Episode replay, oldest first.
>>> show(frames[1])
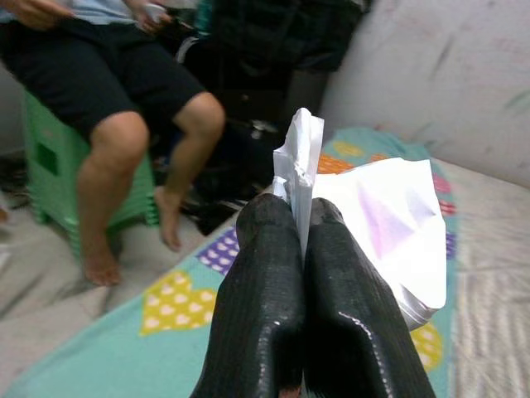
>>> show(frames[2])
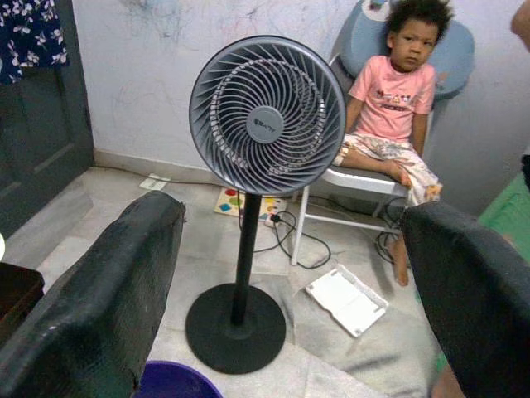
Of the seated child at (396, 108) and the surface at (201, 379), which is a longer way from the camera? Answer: I'd go with the seated child at (396, 108).
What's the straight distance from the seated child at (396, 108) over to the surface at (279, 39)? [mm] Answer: Somewhere around 733 mm.
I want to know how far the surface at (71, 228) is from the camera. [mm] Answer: Around 1179 mm.
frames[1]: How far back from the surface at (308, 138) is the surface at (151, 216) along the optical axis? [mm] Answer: Looks like 1198 mm.
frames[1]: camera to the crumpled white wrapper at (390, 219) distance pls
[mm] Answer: Somewhere near 124 mm.
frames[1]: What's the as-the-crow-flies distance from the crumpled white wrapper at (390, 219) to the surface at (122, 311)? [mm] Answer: ~533 mm
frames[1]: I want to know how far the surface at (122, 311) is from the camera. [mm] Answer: 540 mm or so.
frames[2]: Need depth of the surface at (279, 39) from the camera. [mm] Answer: Approximately 521 mm.
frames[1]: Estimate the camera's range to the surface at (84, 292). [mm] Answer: Looks like 1014 mm.
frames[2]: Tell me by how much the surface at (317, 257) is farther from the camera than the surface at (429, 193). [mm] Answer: About 254 mm.
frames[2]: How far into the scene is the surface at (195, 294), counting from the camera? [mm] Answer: The camera is 1052 mm from the surface at (195, 294).
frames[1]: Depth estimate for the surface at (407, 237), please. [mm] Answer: 124 mm or so.
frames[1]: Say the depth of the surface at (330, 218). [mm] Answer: It's about 78 mm away.
